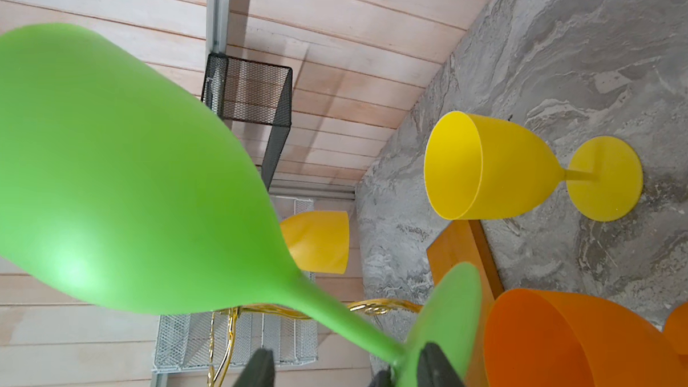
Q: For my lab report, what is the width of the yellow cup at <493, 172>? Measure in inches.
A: ~2.9 in
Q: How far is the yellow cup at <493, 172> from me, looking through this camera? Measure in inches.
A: ~11.1 in
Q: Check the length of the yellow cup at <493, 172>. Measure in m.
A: ~0.112 m
